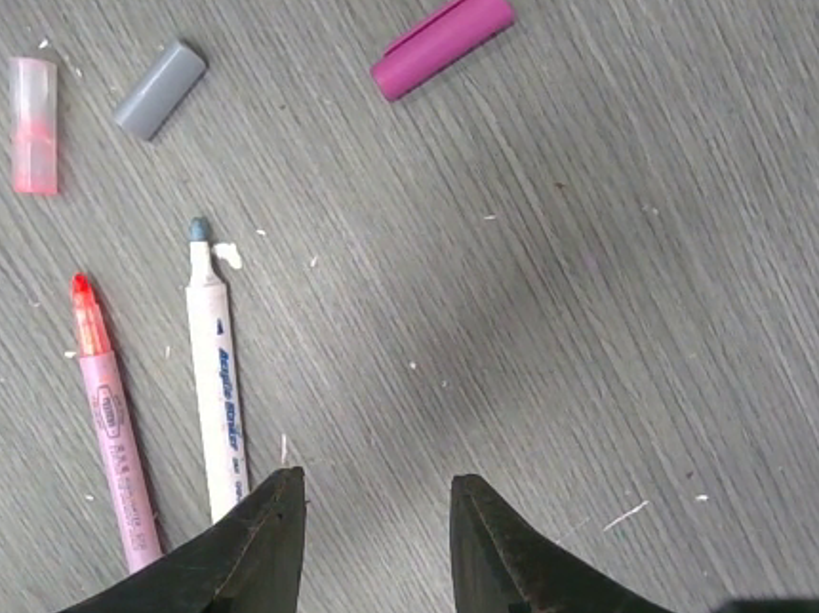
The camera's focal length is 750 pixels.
In this image, the red pen cap at x=35, y=77 sits on the gripper's left.
The lateral correction needed for the white pen is to the left.
